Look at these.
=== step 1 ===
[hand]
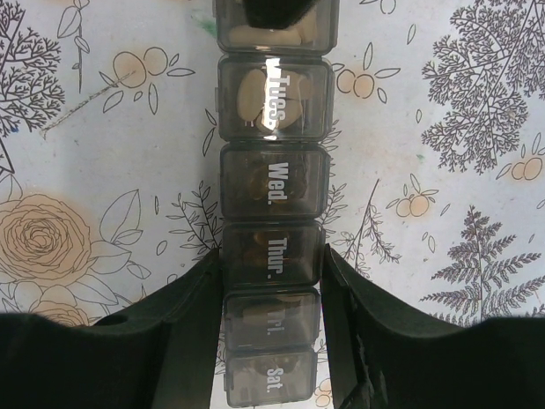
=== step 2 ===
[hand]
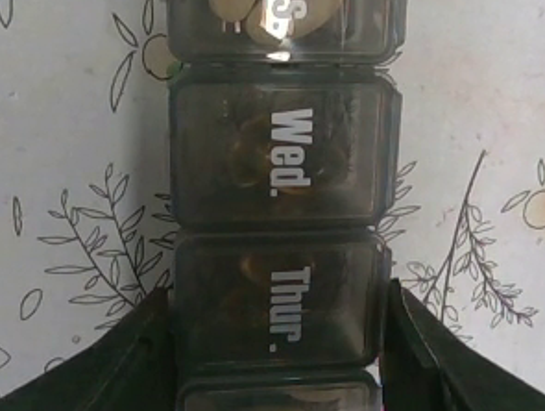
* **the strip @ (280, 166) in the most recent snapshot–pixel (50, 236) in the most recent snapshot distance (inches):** 2.1
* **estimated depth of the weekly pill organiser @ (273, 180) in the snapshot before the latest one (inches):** 4.8
